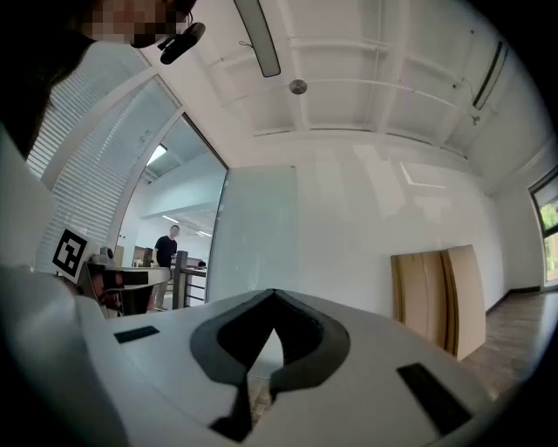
Quick sanity check: pixel (x=219, y=240) more than 3 m out from the camera?
no
Does the gap between the lens and pixel (x=302, y=286) exceed 0.6 m?
yes
quick q: pixel (x=231, y=216) under 0.9 m from the cam?
no
Which is at a greater distance from the camera, pixel (x=370, y=173) or pixel (x=190, y=164)? Tell me briefly.
For pixel (x=370, y=173) versus pixel (x=190, y=164), the deeper object is pixel (x=190, y=164).
Determine whether pixel (x=301, y=278) is positioned at a distance of less than 0.5 m from the camera.
no
